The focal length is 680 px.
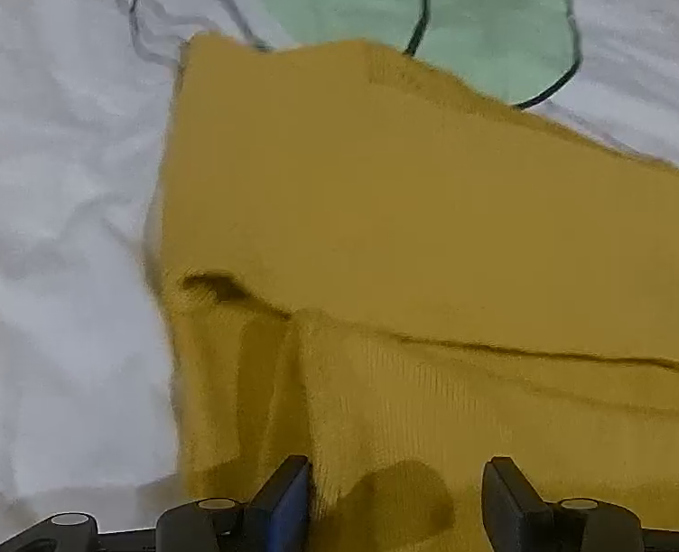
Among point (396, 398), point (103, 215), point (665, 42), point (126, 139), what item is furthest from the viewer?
point (665, 42)

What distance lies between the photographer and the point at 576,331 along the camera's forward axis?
210 millimetres

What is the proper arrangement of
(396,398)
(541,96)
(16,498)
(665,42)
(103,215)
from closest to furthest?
(16,498) → (396,398) → (103,215) → (541,96) → (665,42)

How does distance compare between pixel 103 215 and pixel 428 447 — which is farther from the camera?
pixel 103 215

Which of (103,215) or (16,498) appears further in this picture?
(103,215)

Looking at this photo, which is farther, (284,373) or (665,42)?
(665,42)

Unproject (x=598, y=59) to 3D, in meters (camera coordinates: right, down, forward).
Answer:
(0.148, -0.129, 0.358)

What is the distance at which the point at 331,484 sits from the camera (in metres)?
0.141

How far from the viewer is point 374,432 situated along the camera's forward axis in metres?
0.152

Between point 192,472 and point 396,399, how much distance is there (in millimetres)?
52

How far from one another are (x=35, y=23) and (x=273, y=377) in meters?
0.187

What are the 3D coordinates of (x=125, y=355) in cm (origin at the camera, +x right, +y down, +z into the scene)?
(-5.4, 1.9, 16.4)

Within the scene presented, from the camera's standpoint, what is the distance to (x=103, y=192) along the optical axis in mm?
200

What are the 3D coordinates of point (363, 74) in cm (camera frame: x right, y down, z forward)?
(0.9, -8.6, 28.0)

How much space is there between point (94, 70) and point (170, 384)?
0.140 metres

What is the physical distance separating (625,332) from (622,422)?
0.145 feet

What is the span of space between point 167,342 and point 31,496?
53 mm

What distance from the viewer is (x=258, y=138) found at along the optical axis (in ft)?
0.752

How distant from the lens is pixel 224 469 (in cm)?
15.0

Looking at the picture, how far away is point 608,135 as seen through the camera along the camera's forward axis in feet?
1.015

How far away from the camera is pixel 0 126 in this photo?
20.4 centimetres

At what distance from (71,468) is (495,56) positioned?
28.1 cm

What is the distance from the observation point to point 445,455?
15.3 cm
